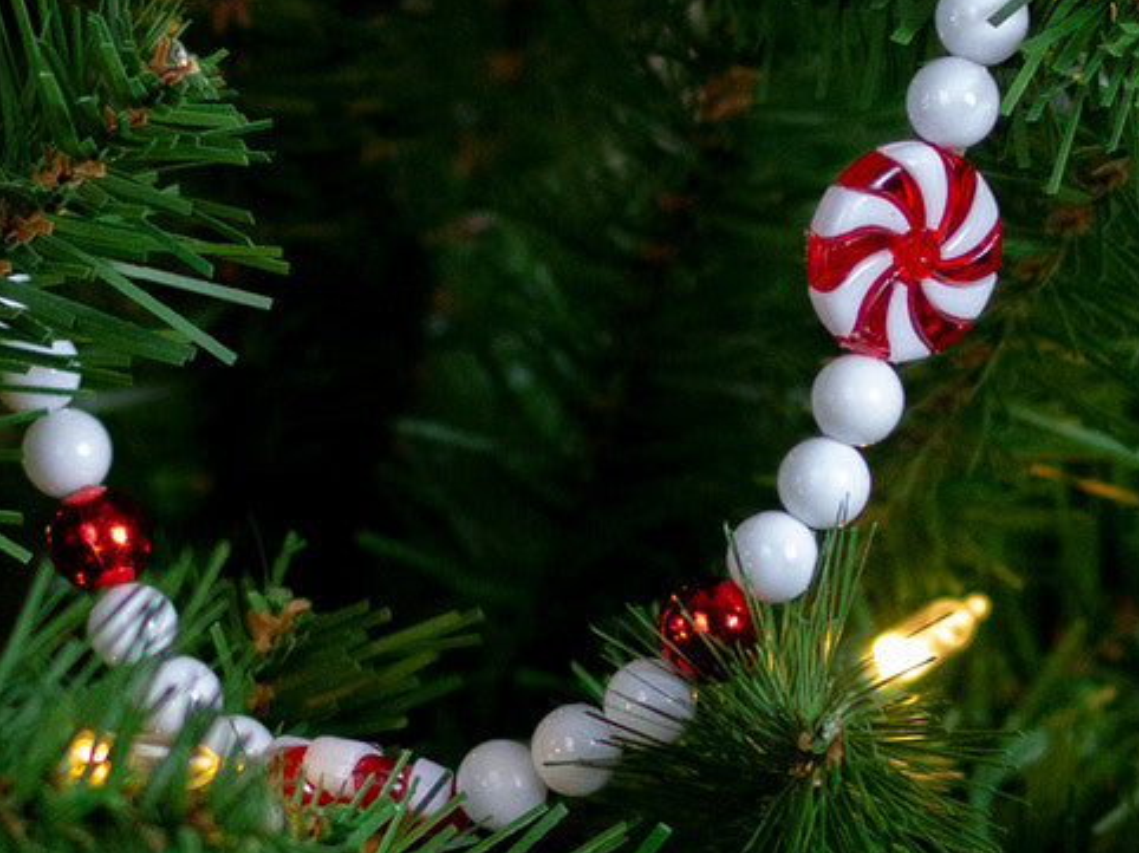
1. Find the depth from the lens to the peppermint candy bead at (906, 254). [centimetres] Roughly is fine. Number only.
46
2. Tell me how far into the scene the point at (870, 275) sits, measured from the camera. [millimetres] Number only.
460
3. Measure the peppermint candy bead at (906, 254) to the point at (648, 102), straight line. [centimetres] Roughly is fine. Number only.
7
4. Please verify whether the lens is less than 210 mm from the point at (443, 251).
Nope.
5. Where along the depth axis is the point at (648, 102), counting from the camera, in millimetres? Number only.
517
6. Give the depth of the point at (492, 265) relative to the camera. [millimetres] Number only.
522
